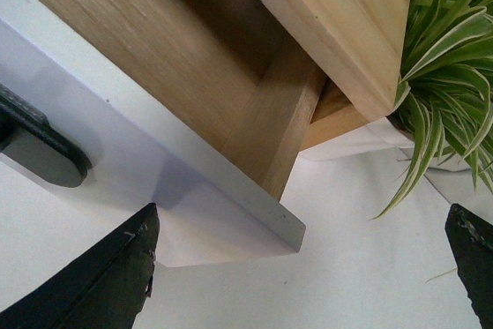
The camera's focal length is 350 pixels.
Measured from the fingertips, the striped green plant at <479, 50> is 20.7 cm away.
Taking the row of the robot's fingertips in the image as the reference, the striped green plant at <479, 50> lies above it.
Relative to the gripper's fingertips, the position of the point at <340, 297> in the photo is lower.
